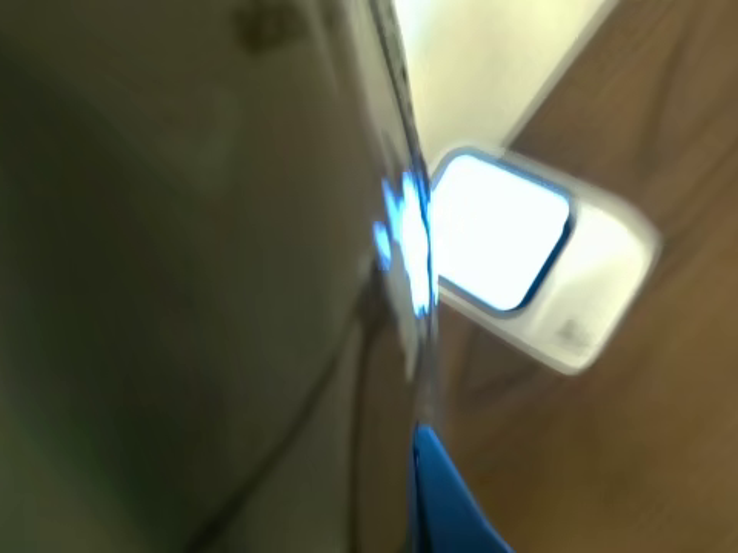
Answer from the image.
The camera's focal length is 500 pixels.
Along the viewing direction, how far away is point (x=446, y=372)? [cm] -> 37.2 centimeters.
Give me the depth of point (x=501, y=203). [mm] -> 299 millimeters.
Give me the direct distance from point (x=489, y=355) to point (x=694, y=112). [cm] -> 21.2 centimeters.
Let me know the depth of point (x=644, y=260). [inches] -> 12.2 inches.
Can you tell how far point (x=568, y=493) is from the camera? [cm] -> 29.2 centimeters.
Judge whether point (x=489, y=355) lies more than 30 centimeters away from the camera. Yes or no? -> Yes.
